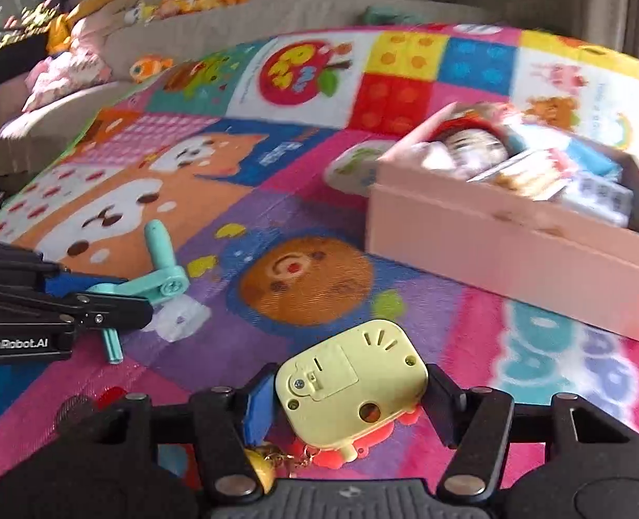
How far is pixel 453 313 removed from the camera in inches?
8.48

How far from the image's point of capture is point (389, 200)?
23.1cm

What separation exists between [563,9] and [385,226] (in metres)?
1.206

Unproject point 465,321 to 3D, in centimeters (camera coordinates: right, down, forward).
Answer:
(8.4, 3.5, 21.0)

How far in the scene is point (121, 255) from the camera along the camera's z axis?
0.276m

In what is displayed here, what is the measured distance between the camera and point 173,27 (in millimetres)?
1370

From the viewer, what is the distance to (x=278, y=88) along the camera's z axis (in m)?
0.537

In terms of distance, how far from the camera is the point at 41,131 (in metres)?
1.118

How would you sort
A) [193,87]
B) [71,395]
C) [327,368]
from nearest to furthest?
[327,368], [71,395], [193,87]

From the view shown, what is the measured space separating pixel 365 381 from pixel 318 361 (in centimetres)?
1.6

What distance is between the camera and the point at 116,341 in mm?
192

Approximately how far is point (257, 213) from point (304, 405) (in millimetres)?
222

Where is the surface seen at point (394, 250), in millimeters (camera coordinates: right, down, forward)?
(48, -6, 249)

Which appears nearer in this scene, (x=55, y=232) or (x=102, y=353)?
(x=102, y=353)

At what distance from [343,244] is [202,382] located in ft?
0.454

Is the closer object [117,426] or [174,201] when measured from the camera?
[117,426]

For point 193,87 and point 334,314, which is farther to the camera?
point 193,87

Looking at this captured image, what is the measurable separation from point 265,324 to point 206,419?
0.447ft

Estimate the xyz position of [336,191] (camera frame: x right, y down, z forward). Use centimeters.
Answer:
(1.5, -6.0, 34.0)

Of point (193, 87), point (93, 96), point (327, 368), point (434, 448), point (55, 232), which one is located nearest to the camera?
point (327, 368)

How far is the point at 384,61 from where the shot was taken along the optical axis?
1.581ft

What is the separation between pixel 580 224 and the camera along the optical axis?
0.174m

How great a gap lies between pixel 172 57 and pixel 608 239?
1709 millimetres
